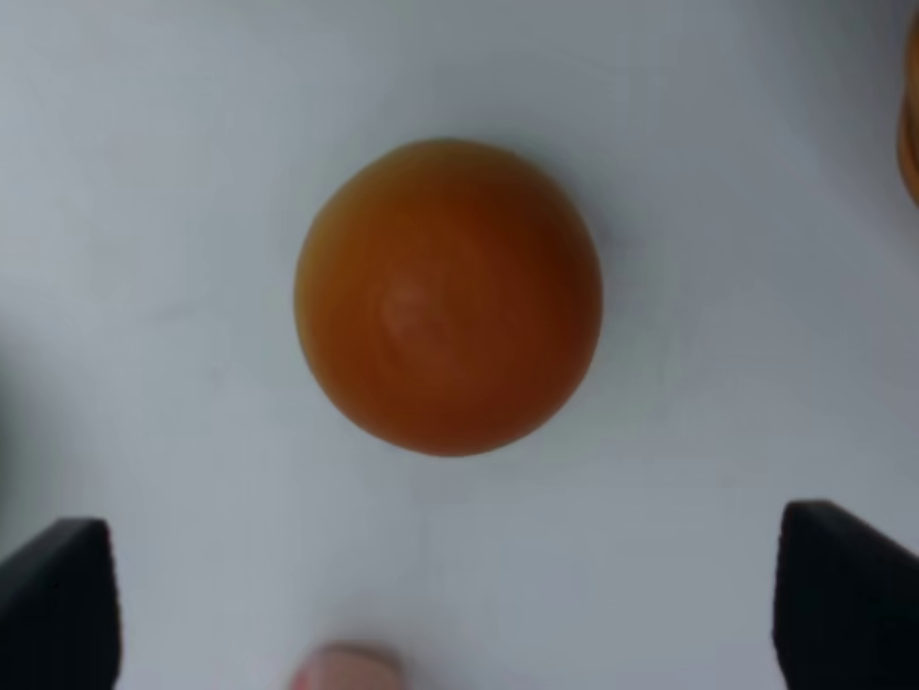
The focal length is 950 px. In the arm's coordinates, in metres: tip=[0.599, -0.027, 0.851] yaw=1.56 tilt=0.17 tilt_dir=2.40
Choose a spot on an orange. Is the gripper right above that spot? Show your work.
Orange: pixel (450, 294)
Where the gripper would land: (396, 384)
Gap right in the picture ≈ 0.011 m
Gap up in the picture ≈ 0.018 m
Picture right, in the arm's axes = (cos(yaw), sin(yaw)) = (cos(1.56), sin(1.56)) = (0.011, 1.000)
Picture up, in the arm's axes = (-sin(yaw), cos(yaw)) = (-1.000, 0.011)
Move = gap right × picture right + gap up × picture up = 0.011 × (0.011, 1.000) + 0.018 × (-1.000, 0.011) = (-0.018, 0.011) m
Goal = tip + move = (0.599, -0.027) + (-0.018, 0.011) = (0.581, -0.016) m
Distance to move = √((-0.018)² + 0.011²) = 0.021 m
Lined up (within 0.02 m)? 0.021 ≥ 0.02, so no
